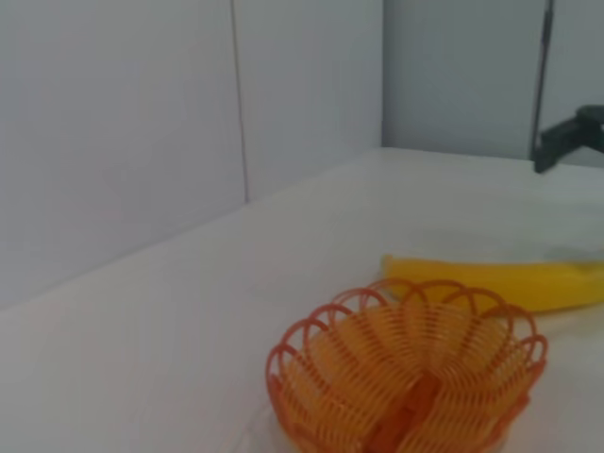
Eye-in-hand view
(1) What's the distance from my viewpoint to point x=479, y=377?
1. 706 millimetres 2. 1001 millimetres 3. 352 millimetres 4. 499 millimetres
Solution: 3. 352 millimetres
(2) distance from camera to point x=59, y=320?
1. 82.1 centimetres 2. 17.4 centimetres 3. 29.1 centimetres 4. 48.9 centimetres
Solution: 4. 48.9 centimetres
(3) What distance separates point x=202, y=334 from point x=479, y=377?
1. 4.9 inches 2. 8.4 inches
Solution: 2. 8.4 inches
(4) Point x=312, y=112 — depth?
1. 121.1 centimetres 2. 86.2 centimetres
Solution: 2. 86.2 centimetres
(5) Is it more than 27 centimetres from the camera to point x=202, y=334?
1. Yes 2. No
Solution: 1. Yes
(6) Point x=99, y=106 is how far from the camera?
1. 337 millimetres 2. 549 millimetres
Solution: 2. 549 millimetres
